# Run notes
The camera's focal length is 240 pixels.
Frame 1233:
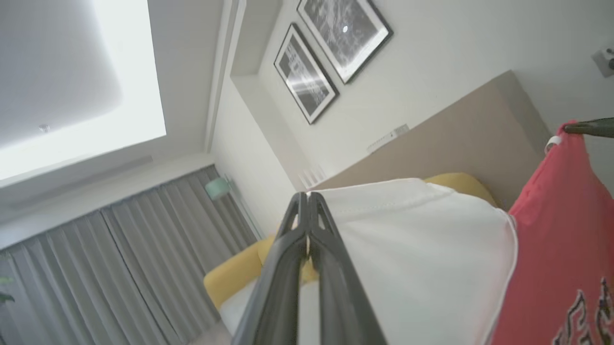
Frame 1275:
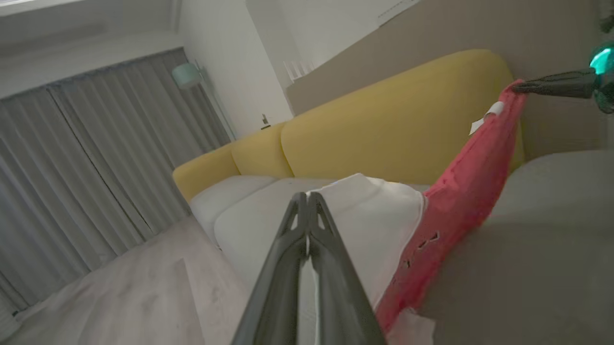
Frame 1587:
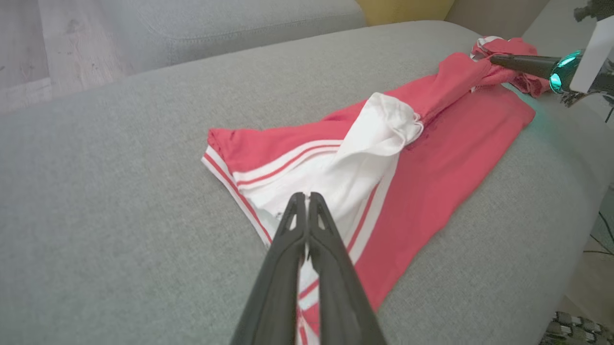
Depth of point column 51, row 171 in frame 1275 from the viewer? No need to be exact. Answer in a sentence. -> Point column 51, row 171 in frame 1275 sits 244cm from the camera.
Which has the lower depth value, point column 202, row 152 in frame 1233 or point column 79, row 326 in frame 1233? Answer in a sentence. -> Out of point column 202, row 152 in frame 1233 and point column 79, row 326 in frame 1233, closest to the camera is point column 79, row 326 in frame 1233.
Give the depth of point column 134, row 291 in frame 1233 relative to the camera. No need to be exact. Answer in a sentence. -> The scene depth at point column 134, row 291 in frame 1233 is 283cm.
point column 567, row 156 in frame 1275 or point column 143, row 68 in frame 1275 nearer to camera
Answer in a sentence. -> Checking point column 567, row 156 in frame 1275 against point column 143, row 68 in frame 1275, the one with less depth is point column 567, row 156 in frame 1275.
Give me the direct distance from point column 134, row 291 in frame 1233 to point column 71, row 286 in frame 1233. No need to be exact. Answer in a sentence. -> In the real scene, point column 134, row 291 in frame 1233 and point column 71, row 286 in frame 1233 are separated by 67cm, point to point.
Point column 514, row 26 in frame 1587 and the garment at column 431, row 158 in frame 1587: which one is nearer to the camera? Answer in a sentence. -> Of point column 514, row 26 in frame 1587 and the garment at column 431, row 158 in frame 1587, the shallower in depth is the garment at column 431, row 158 in frame 1587.
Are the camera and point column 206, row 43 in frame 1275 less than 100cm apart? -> No.
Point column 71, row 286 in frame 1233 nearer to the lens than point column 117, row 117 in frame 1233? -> No.
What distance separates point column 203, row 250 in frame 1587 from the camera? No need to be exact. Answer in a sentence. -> The camera is separated from point column 203, row 250 in frame 1587 by 17cm.
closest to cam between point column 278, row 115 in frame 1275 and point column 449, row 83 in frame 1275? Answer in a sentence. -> Weighing point column 278, row 115 in frame 1275 against point column 449, row 83 in frame 1275 for camera distance, the nearer is point column 449, row 83 in frame 1275.
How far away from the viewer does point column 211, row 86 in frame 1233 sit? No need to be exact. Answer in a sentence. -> The depth of point column 211, row 86 in frame 1233 is 245cm.
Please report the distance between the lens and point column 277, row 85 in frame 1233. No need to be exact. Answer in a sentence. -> Point column 277, row 85 in frame 1233 is at a depth of 204cm.
